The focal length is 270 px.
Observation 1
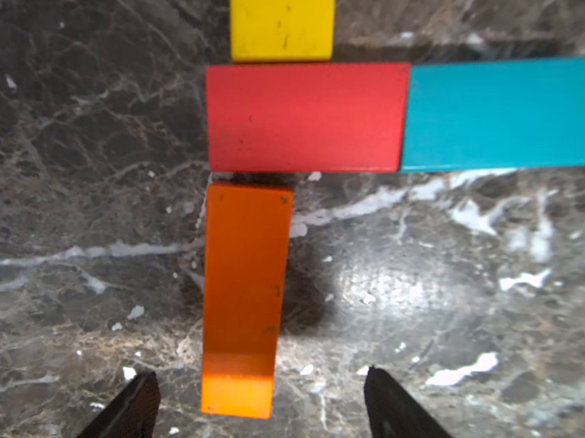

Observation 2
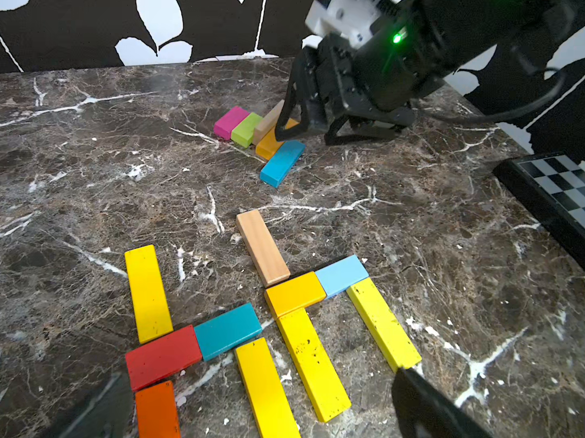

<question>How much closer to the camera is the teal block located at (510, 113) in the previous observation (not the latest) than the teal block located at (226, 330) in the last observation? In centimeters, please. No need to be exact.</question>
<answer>17 centimeters</answer>
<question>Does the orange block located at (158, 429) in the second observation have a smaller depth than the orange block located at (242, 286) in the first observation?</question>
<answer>no</answer>
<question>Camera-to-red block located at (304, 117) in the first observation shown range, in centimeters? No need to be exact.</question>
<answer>8 centimeters</answer>
